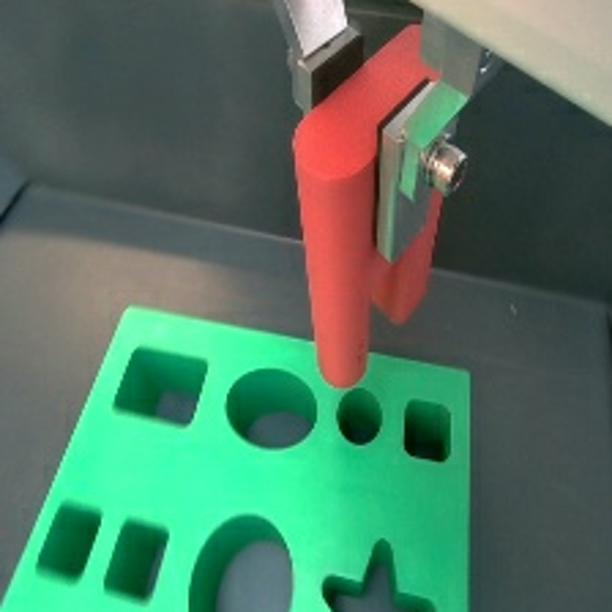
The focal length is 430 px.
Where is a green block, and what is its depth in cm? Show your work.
Position in the image: (162, 482)
Opposite edges: (58, 474), (468, 474)
Size in the image = 468 - 58 = 410 px
Actual size ≈ 23.1 cm
Depth = focal length × actual size / size in the image = 430 × 23.1 / 410 = 24.2 cm
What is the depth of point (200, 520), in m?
0.23
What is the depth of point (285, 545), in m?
0.24
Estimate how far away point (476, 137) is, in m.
0.30
